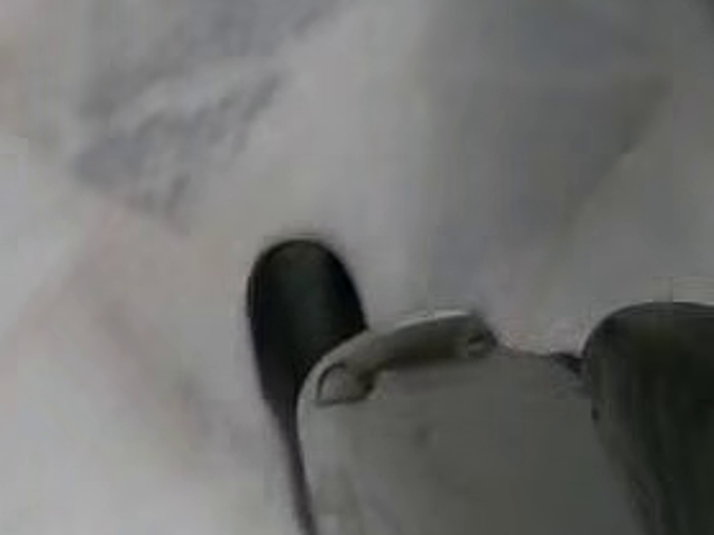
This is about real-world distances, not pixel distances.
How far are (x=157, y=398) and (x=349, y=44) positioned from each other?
0.237 m

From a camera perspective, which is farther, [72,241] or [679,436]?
[72,241]

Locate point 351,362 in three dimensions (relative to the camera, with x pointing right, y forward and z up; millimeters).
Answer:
(-3, 356, -32)

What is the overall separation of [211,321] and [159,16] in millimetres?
181

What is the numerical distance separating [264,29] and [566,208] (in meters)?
0.208

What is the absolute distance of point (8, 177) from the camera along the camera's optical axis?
0.583 meters

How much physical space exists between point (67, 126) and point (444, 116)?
0.221 m

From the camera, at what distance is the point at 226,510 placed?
0.617 metres

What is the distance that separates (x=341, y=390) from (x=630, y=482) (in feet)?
0.822

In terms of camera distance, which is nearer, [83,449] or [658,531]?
[658,531]

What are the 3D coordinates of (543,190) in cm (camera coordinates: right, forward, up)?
(10.7, 63.7, 4.5)

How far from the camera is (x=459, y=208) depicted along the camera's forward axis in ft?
2.065

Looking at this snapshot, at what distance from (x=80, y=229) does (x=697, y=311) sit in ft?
1.723

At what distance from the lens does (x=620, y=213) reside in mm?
649

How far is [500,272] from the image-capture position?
2.087 feet

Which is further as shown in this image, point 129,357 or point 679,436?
point 129,357

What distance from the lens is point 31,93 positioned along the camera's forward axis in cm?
58.2

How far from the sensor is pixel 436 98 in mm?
624

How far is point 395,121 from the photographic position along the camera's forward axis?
0.620 metres

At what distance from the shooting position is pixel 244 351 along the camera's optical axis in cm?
61.1

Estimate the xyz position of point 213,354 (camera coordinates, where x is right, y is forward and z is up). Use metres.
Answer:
(-0.086, 0.608, -0.052)
